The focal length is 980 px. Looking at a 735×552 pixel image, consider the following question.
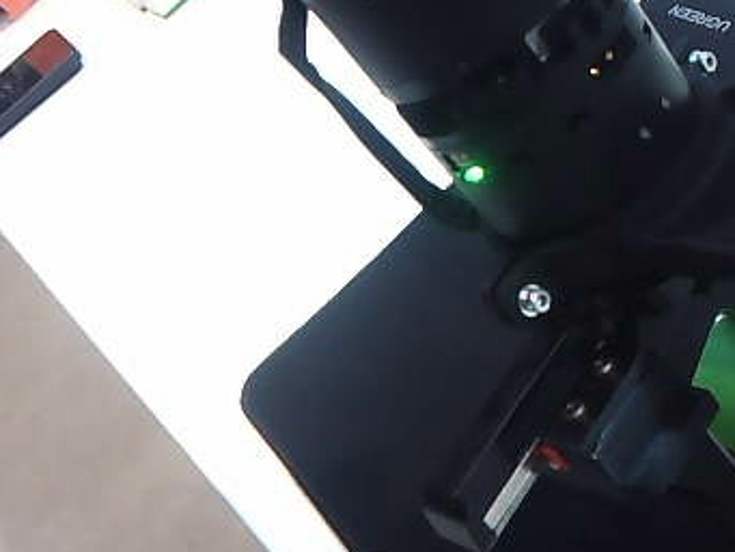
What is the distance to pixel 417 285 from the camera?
41.7cm

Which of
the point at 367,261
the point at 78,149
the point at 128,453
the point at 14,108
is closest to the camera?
the point at 367,261

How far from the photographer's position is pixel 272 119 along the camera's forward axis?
0.571m

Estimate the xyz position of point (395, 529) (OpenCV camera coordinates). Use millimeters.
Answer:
(10, 88, 349)

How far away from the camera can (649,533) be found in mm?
295

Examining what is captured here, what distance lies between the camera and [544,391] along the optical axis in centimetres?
21.3

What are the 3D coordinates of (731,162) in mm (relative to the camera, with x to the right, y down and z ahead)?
(74, -23, 192)

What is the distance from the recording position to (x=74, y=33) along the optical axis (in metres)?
0.811

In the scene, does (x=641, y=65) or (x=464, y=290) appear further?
(x=464, y=290)

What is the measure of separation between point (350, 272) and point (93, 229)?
0.210 m

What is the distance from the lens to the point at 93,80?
73.2cm

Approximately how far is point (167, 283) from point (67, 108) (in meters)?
0.259

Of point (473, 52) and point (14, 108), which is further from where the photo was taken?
point (14, 108)

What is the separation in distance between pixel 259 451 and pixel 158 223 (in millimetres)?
196

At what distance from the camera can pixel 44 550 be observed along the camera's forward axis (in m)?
1.632

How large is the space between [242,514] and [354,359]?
0.074 meters

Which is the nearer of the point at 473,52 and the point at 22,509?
the point at 473,52

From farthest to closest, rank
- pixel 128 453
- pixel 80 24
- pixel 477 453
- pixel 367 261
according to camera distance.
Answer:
pixel 128 453 > pixel 80 24 > pixel 367 261 > pixel 477 453

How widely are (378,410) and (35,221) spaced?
13.42 inches

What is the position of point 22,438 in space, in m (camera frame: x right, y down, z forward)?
(-0.602, 0.285, 1.848)

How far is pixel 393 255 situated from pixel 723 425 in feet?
0.698

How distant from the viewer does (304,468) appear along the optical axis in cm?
38.9

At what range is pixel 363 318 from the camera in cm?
42.2
